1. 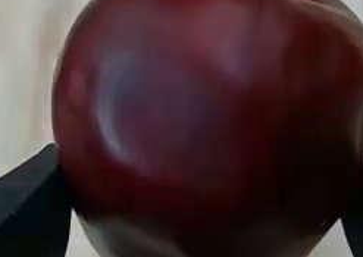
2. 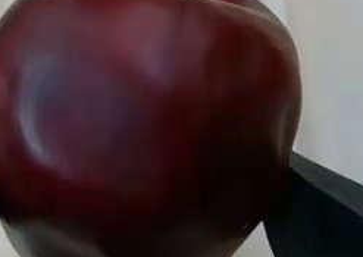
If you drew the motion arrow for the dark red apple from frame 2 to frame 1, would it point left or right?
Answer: Right
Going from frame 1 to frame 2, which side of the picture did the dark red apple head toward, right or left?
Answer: Left
